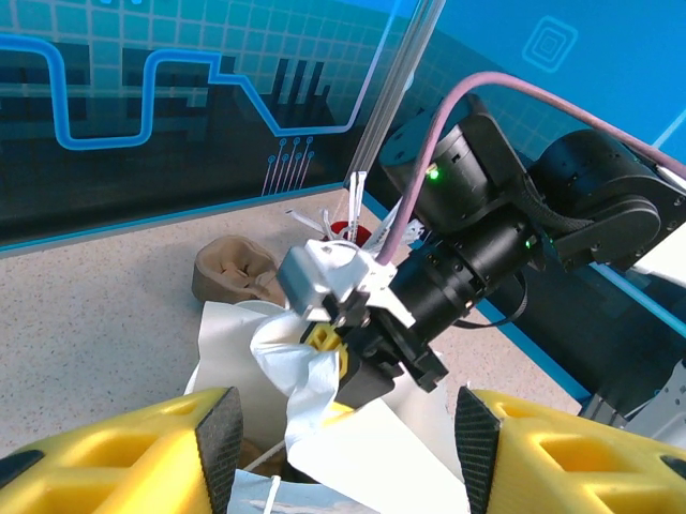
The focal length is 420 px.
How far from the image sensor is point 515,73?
0.78m

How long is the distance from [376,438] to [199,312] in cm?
43.8

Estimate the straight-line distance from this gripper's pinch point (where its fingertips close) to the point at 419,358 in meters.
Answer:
0.17

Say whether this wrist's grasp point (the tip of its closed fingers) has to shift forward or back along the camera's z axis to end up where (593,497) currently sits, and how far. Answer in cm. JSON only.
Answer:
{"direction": "back", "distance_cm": 3.9}

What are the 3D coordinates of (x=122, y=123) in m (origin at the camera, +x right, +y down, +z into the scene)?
(-0.329, -0.199, 0.619)

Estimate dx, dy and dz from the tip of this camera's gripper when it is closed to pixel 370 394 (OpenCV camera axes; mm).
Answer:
(18, 63, 200)

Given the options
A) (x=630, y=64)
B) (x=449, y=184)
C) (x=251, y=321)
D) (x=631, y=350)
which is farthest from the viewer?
(x=631, y=350)

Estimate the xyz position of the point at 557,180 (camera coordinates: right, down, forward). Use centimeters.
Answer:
(13.5, -4.8, 26.0)

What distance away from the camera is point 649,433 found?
42.8cm

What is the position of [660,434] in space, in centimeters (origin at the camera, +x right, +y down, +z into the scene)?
(31.9, 17.9, 41.5)

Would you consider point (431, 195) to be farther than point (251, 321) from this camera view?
No

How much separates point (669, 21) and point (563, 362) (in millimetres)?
614

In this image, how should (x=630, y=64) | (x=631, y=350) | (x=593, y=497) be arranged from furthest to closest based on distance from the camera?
(x=631, y=350) > (x=630, y=64) > (x=593, y=497)

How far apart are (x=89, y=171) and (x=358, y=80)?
0.55m

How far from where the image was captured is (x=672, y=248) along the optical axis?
0.844 feet

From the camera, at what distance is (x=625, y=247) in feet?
0.80

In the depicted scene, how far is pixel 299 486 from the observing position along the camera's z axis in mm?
255

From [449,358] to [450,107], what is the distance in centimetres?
60.8

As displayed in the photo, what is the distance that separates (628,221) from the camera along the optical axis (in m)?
0.23

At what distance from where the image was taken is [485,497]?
7.6 centimetres

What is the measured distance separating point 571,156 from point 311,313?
18.8 cm

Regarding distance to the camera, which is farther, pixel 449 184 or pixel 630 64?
pixel 630 64

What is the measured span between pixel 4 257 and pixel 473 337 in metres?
0.79

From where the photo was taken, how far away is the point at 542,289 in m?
0.85

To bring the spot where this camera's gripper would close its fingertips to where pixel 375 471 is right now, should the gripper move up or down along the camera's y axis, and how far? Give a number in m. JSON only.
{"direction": "down", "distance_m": 0.106}

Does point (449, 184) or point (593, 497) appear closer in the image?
point (593, 497)

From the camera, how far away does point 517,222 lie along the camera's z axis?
270mm
